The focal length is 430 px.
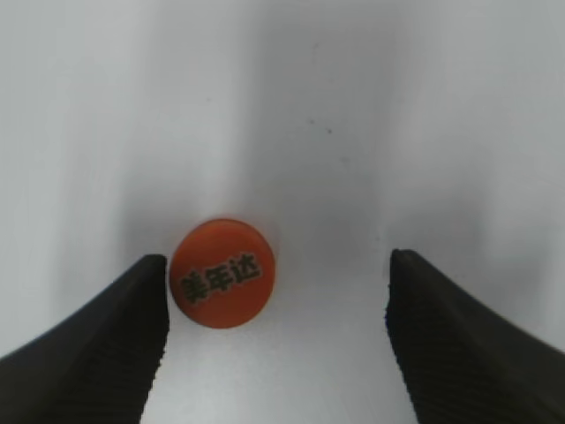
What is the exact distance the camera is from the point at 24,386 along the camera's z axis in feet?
0.21

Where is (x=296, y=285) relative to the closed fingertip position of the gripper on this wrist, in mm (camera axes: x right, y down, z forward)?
(5, 0, 3)

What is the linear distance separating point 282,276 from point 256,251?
18mm

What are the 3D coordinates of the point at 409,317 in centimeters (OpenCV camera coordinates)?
(3.0, 2.9, 10.4)

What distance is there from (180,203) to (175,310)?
0.03 metres

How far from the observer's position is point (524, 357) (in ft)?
0.23

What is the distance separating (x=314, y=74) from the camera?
11.9cm

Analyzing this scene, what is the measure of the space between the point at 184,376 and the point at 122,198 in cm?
5.4

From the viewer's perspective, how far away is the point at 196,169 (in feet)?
0.40

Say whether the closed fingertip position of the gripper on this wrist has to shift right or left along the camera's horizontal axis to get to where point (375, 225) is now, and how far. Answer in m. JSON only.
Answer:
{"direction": "right", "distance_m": 0.027}

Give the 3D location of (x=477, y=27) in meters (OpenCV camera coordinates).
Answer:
(0.052, -0.046, 0.119)

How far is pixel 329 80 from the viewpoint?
12.0cm

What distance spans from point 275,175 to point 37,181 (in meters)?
0.07

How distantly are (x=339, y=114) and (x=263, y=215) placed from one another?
3.5 cm

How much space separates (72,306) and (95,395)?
0.185 ft

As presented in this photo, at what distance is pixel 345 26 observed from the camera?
119mm

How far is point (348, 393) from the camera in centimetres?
12.7

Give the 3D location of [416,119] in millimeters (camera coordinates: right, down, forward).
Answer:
(37, -21, 121)

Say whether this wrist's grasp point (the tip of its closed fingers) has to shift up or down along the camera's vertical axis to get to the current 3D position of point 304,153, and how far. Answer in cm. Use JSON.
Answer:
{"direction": "up", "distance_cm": 3.7}

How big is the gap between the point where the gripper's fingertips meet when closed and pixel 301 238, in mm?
15

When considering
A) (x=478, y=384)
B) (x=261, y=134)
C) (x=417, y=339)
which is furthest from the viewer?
(x=261, y=134)

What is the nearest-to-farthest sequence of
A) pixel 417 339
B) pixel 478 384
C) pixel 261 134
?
1. pixel 478 384
2. pixel 417 339
3. pixel 261 134

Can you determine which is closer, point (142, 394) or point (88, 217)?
point (142, 394)

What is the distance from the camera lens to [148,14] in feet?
0.39

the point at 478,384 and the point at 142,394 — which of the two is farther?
the point at 142,394

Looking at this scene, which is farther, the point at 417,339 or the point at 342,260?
the point at 342,260

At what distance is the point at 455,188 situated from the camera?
0.12 metres
